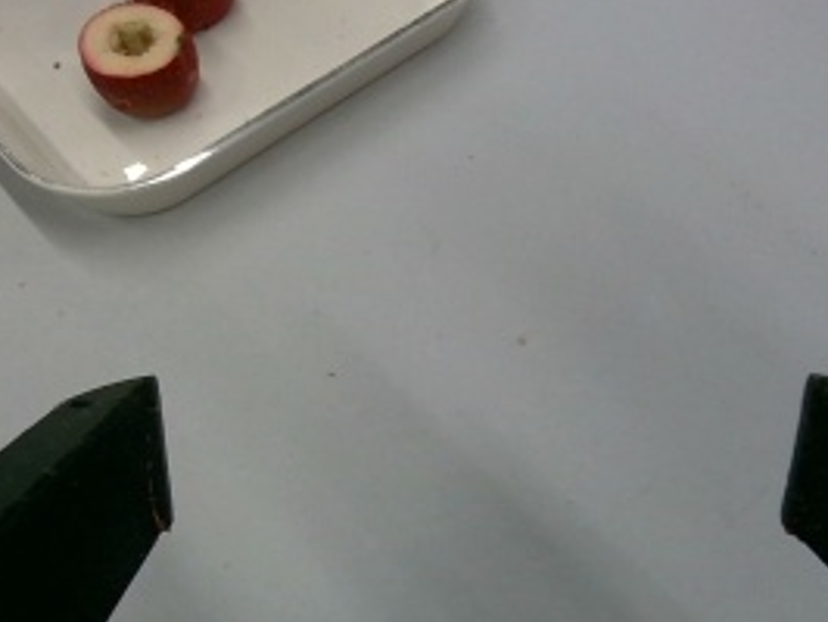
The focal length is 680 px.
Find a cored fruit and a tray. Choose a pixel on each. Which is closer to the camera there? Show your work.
Cored fruit: at (135, 41), depth: about 17.9 cm
Tray: at (309, 35), depth: about 20.0 cm
Comparison: 17.9 < 20.0
Answer: cored fruit
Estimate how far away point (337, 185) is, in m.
0.182
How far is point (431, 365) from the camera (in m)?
0.161
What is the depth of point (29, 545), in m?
0.063
